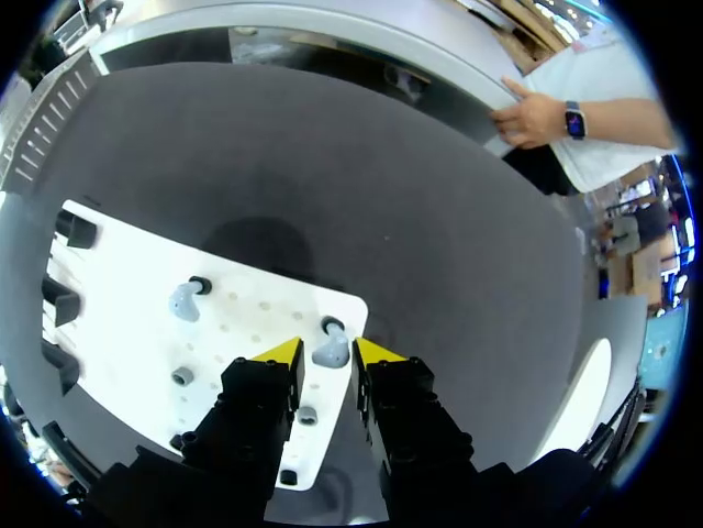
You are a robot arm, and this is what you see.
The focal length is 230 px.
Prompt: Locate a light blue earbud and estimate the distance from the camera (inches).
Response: (331, 349), 3.8 inches

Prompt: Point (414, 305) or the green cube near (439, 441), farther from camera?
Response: No green cube in this image.

